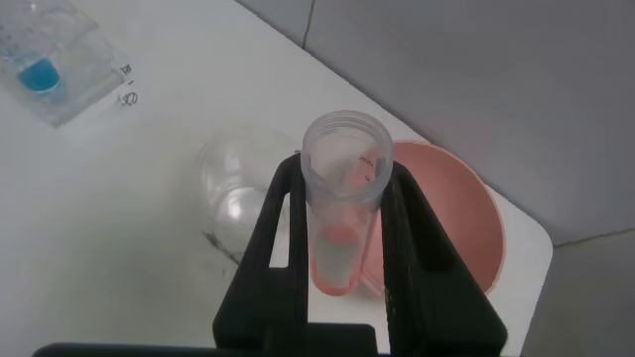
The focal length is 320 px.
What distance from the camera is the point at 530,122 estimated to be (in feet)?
0.991

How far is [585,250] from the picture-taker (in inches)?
14.38

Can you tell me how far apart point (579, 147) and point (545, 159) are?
3.2 centimetres

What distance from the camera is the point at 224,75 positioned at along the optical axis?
1.215 ft

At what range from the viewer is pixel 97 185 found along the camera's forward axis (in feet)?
0.961

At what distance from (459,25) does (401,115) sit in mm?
130

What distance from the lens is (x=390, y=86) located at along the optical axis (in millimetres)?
373

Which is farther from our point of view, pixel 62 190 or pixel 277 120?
pixel 277 120

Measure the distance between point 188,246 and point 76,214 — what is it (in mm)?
100

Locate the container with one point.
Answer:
[238, 188]

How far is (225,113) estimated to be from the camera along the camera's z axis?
1.151 ft

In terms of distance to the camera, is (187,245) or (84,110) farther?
(84,110)

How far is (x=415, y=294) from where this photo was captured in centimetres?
7.4

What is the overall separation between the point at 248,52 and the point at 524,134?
0.317m

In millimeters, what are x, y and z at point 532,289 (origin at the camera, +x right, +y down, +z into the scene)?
(237, 117, 348)

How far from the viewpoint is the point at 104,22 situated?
367 mm

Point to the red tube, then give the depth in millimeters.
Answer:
[341, 202], 108 millimeters

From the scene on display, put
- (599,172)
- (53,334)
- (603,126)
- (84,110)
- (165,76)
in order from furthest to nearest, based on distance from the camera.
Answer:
(165,76) → (84,110) → (599,172) → (603,126) → (53,334)

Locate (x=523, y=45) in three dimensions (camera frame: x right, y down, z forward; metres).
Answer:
(0.169, -0.111, 0.259)
